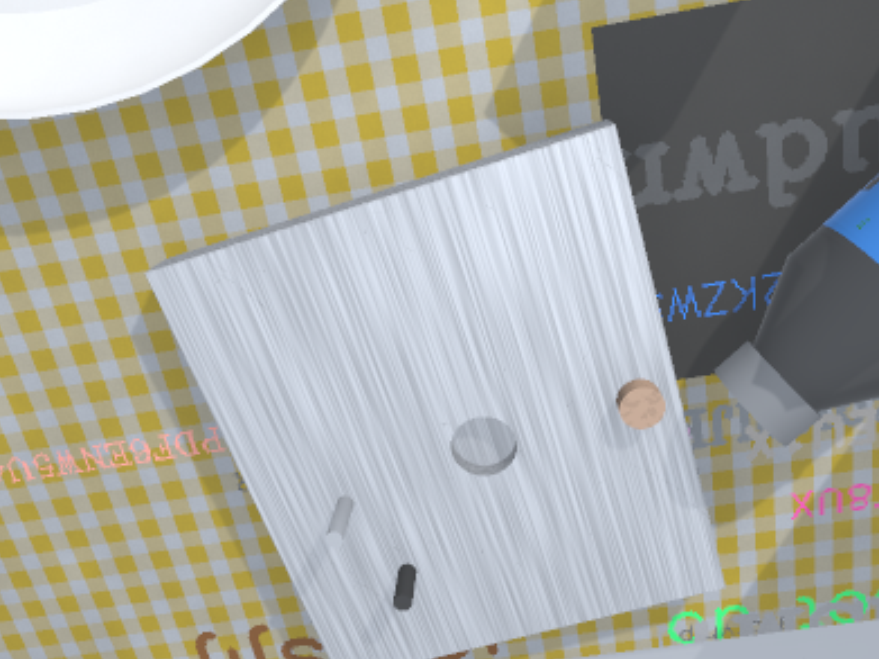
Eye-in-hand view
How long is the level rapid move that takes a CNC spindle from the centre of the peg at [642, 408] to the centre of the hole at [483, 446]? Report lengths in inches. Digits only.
2
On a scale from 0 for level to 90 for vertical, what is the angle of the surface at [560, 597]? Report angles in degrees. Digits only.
0
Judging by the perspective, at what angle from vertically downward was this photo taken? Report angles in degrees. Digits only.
20
